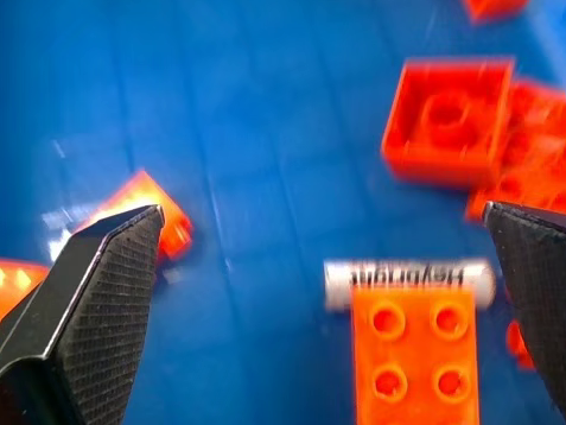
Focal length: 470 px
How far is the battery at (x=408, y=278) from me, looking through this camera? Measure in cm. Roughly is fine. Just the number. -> 13
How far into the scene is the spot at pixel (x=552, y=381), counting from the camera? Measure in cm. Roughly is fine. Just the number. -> 8
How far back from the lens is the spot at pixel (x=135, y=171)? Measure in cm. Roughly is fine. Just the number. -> 16
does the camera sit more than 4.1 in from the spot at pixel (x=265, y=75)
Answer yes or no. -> Yes
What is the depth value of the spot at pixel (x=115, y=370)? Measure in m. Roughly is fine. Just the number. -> 0.07
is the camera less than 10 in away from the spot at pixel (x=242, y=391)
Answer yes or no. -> Yes
